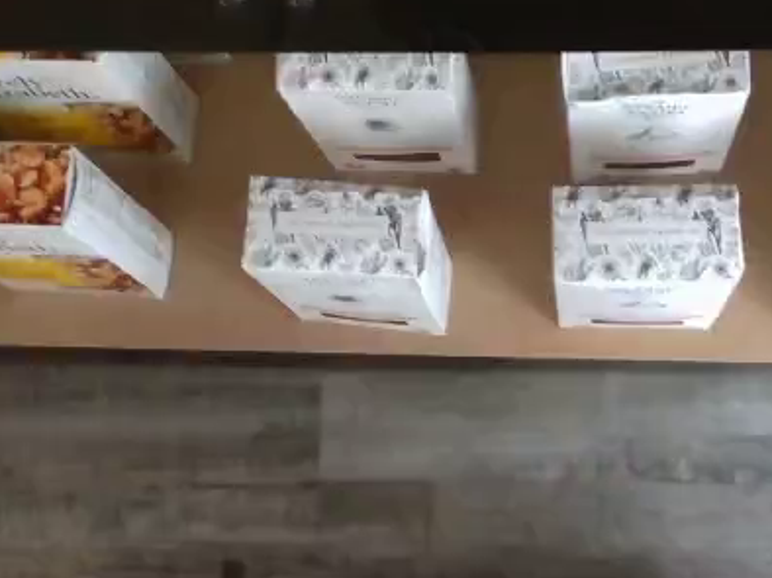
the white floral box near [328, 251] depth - 78 cm
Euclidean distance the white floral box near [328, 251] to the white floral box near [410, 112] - 14 cm
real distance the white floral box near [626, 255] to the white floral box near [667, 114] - 13 cm
